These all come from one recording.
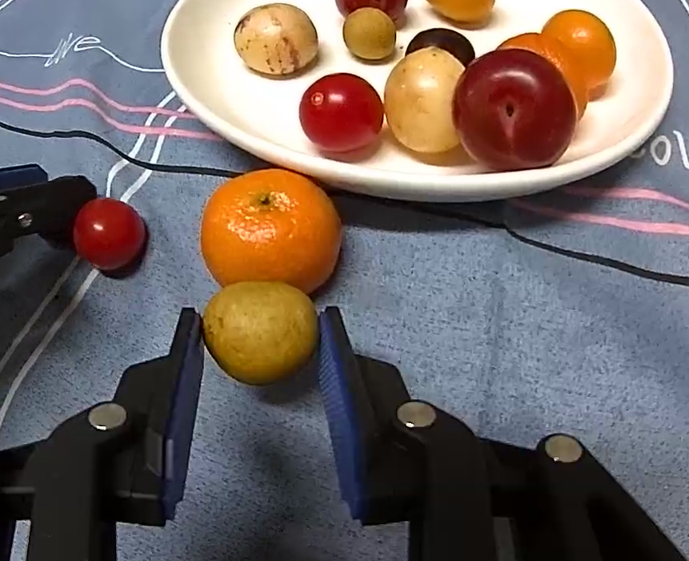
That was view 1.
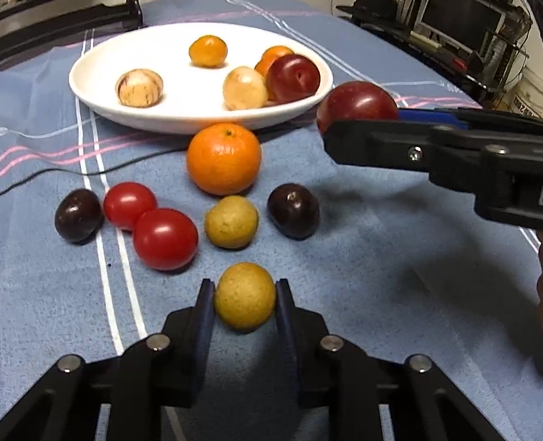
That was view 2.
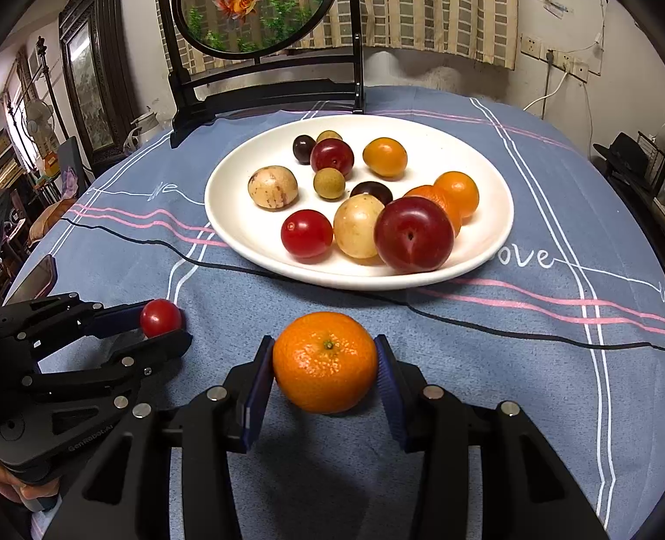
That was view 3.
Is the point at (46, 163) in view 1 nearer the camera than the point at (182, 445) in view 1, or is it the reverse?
The point at (182, 445) in view 1 sits closer.
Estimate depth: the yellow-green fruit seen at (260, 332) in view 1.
Close to 11.4 cm.
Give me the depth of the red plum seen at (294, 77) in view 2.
19.6 cm.
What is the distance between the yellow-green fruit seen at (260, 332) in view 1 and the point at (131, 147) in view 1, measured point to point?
About 15.1 cm.
